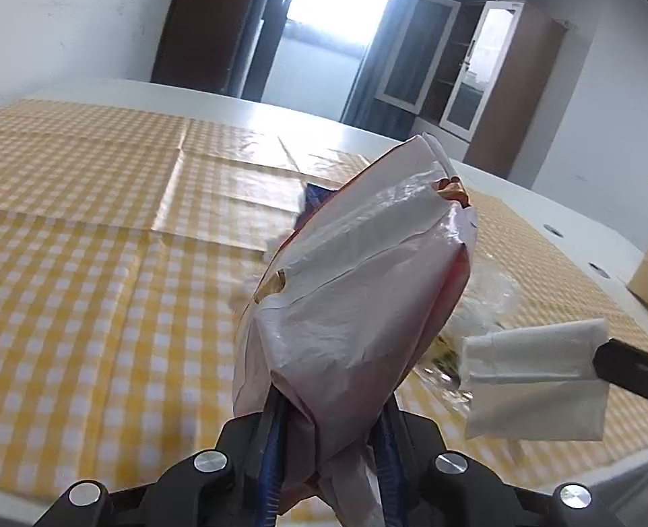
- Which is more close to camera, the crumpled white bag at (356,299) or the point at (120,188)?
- The crumpled white bag at (356,299).
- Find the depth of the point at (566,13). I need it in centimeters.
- 216.6cm.
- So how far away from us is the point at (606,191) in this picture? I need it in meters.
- 2.514m.
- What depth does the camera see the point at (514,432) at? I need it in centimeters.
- 17.0cm.
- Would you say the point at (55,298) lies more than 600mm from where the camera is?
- No.
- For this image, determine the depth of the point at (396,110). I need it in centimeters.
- 338.0cm.
